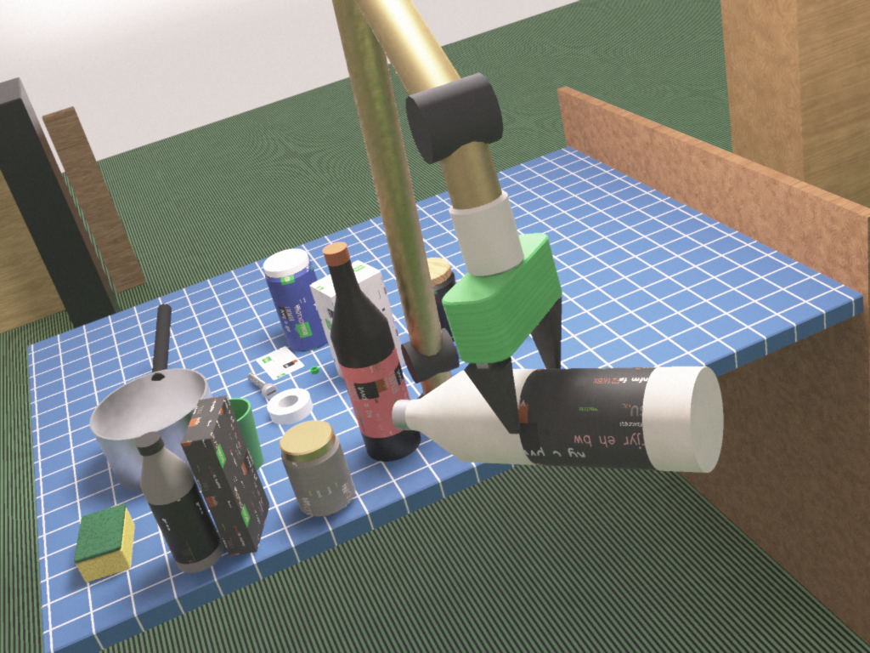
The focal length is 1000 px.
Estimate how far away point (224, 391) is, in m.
1.587
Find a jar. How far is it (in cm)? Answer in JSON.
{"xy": [317, 468], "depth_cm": 122.1}
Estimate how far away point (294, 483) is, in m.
1.243
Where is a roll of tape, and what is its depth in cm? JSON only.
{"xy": [290, 406], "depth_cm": 146.8}
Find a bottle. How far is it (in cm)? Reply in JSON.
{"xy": [177, 506], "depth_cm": 117.8}
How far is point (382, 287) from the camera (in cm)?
146.9
